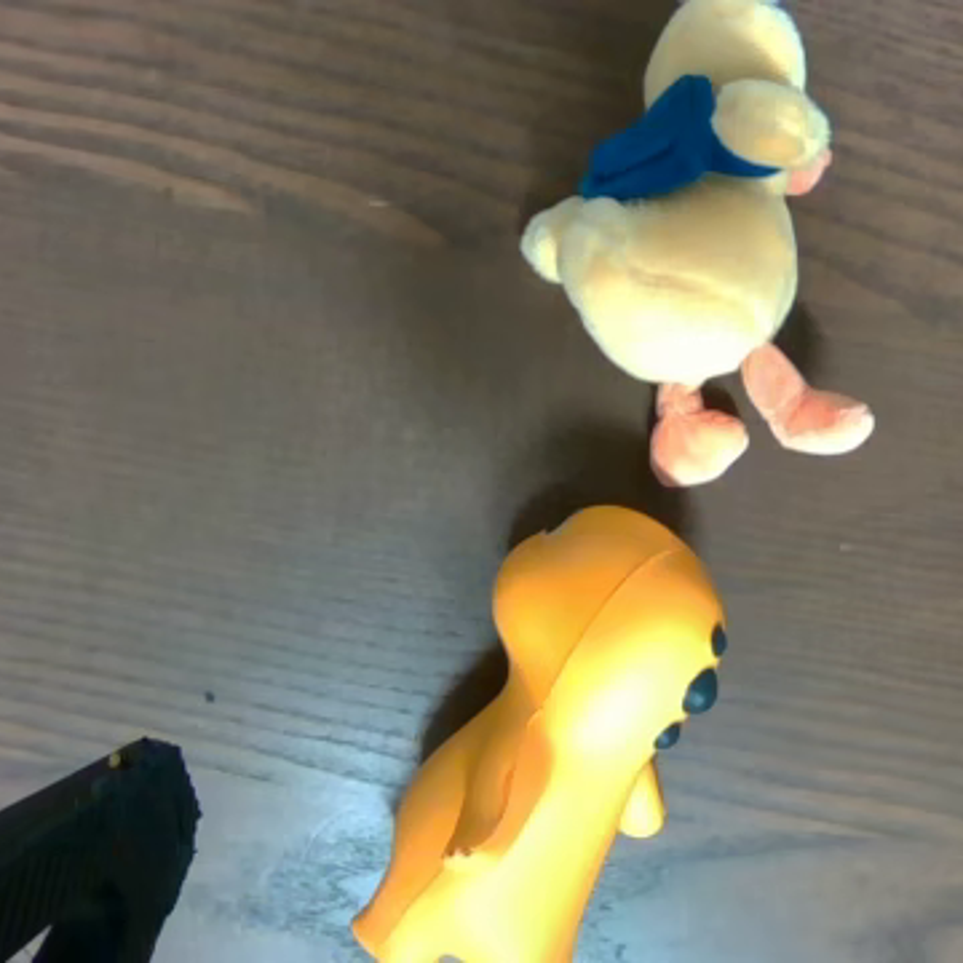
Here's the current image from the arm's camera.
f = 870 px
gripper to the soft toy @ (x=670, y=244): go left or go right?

Right

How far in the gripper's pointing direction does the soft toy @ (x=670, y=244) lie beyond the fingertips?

16.5 centimetres

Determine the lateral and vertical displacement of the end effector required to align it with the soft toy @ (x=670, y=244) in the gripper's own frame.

Right 2.2 centimetres, then up 2.7 centimetres

